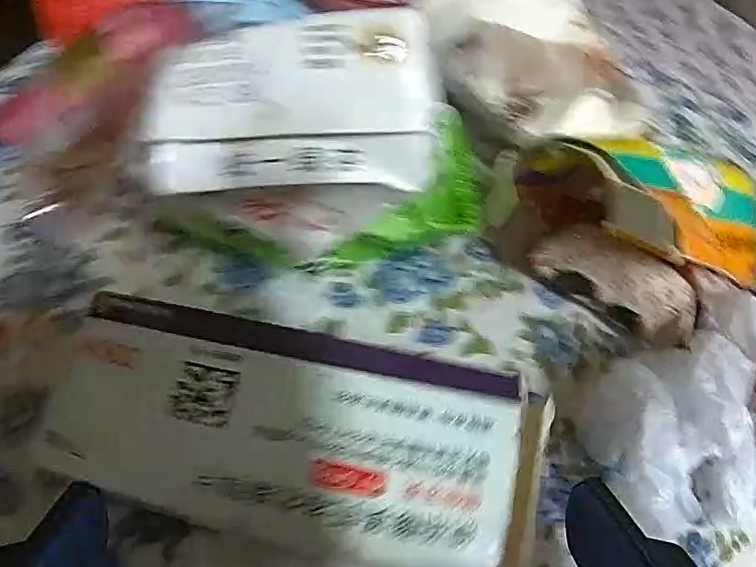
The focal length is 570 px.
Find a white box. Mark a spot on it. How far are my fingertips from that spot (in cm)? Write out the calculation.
Where the fingertips would meet: pixel (345, 484), depth ~ 12.9 cm
White box: pixel (325, 445), depth ~ 11.7 cm
Forward = object depth - fingertip depth = 11.7 - 12.9 = -1.2 cm
Right of the fingertips ~ -0.4 cm
Down from the fingertips ~ -1.2 cm
Distance = sqrt(forward**2 + right**2 + down**2) = sqrt((-1.2)**2 + (-0.4)**2 + (-1.2)**2) = 1.7 cm
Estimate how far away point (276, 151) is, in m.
0.111
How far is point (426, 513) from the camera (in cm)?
11.3
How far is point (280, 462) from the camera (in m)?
0.116
